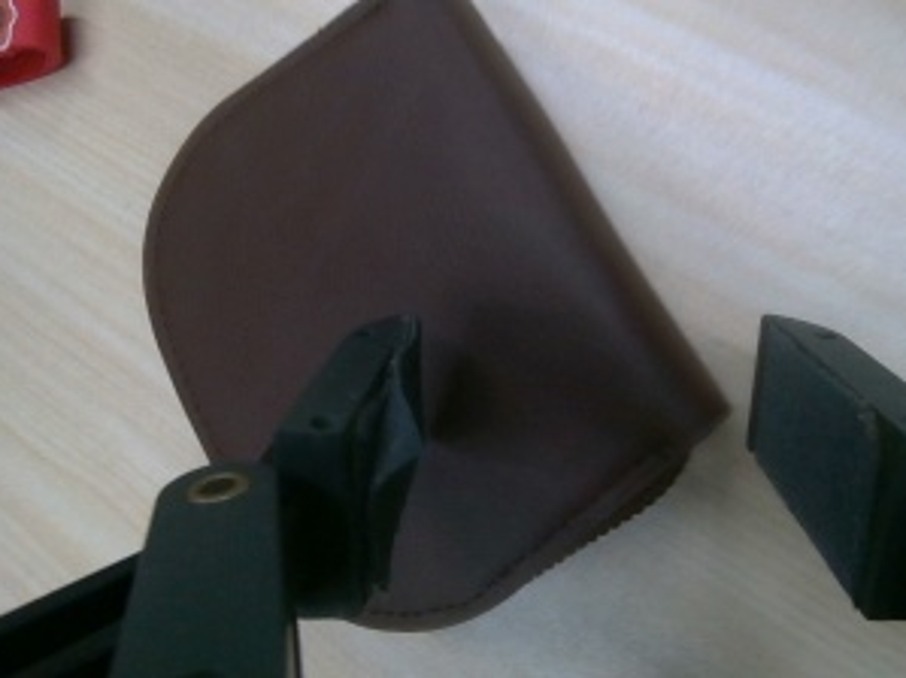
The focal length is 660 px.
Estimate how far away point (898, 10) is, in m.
0.119
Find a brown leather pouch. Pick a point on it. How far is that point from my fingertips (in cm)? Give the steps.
Where the fingertips would meet: pixel (578, 353), depth ≈ 11.2 cm
Brown leather pouch: pixel (374, 195), depth ≈ 12.6 cm
Forward = object depth - fingertip depth = 12.6 - 11.2 = 1.4 cm
Right of the fingertips ≈ -3.8 cm
Down from the fingertips ≈ -2.9 cm
Total distance = √(forward² + right² + down²) = √(1.4² + (-3.8)² + (-2.9)²) = 5.0 cm
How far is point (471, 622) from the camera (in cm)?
13.7
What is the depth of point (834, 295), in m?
0.121
